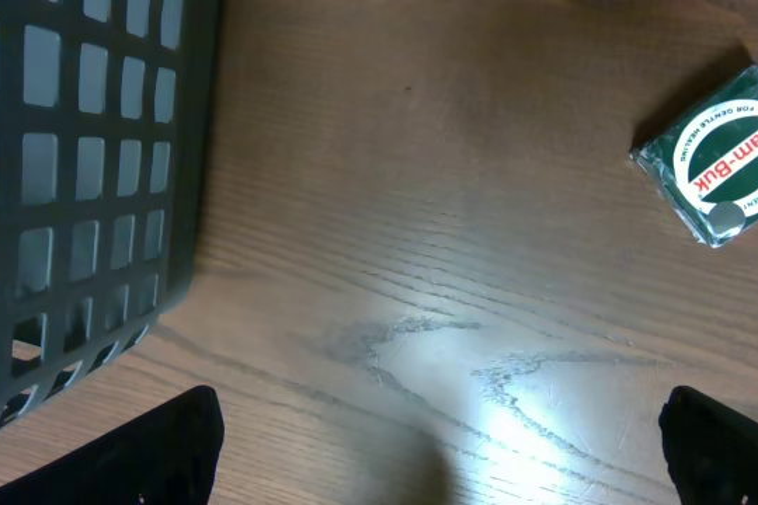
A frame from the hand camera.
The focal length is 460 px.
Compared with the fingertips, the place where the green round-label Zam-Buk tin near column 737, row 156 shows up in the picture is higher.
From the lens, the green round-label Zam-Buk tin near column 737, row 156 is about 215 millimetres away.
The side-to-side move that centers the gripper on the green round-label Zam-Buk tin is 144 millimetres to the right.
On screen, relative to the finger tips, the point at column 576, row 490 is lower.
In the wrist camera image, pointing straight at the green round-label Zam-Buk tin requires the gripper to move up.
